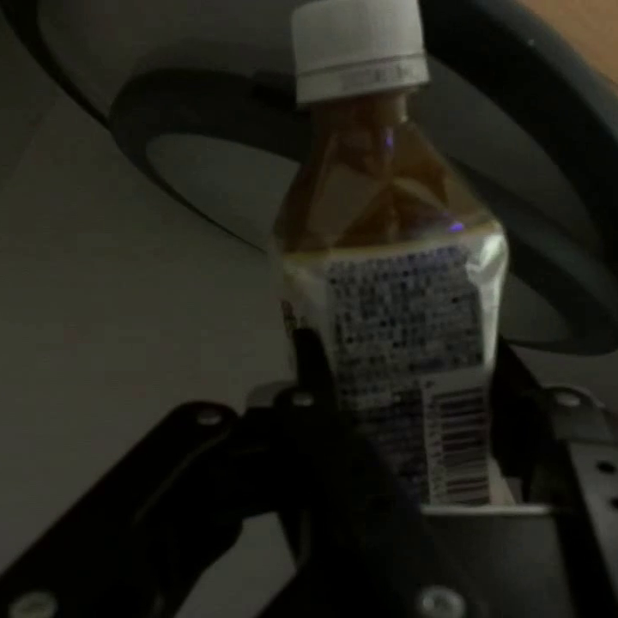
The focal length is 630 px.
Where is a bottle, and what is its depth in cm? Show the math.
Location: (391, 247)
Edge pixels: (274, 250), (507, 252)
Size in pixels = √((507 − 274)² + (252 − 250)²) = 233 px
Actual size ≈ 5.2 cm
Distance = focal length × actual size / size in pixels = 630 × 5.2 / 233 = 14.1 cm
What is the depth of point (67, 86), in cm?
31.8
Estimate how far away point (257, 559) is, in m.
0.414
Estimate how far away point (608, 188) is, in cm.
18.2
